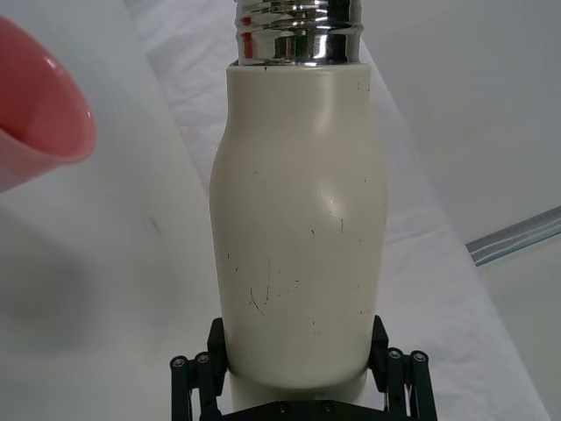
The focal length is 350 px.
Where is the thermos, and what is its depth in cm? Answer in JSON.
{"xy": [298, 227], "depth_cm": 11.1}
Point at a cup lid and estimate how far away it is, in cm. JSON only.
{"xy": [39, 106], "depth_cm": 16.4}
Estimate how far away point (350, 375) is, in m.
0.145
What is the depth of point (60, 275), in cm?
21.4
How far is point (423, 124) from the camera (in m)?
0.721
